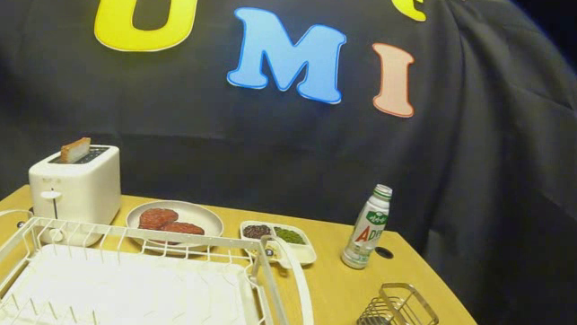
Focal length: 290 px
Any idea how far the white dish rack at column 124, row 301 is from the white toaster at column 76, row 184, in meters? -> About 0.219 m apart.
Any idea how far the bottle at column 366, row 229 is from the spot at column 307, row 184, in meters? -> About 0.367 m apart.
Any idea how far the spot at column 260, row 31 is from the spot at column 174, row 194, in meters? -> About 0.605 m apart.
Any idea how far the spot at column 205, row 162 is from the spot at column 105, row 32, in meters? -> About 0.525 m apart.
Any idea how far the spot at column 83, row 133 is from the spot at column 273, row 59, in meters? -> About 0.576 m apart.
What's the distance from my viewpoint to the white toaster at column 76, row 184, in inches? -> It's about 14.2 in away.
